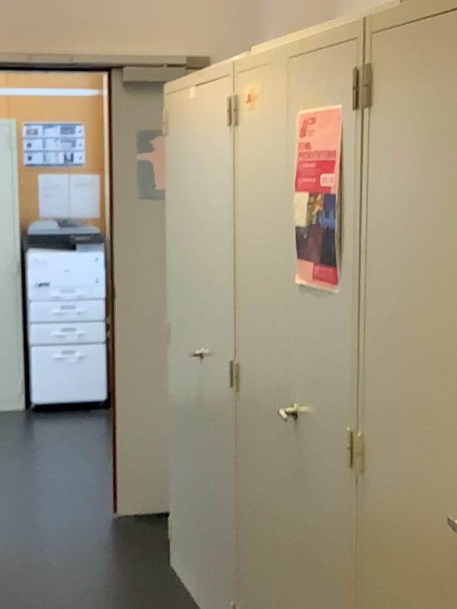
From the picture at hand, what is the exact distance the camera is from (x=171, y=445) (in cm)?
456

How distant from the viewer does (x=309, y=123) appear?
289 centimetres

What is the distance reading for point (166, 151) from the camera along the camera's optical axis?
431 cm

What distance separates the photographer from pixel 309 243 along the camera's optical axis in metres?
2.93

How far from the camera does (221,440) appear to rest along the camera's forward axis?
3.96 m

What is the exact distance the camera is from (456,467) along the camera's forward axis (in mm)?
2172

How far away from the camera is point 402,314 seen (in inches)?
94.0

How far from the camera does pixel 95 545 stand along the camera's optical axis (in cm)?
490

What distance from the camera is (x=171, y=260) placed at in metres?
4.37

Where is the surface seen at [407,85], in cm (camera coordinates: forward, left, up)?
(233, -35, 43)

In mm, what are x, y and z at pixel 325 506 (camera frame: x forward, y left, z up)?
(2885, -240, -500)
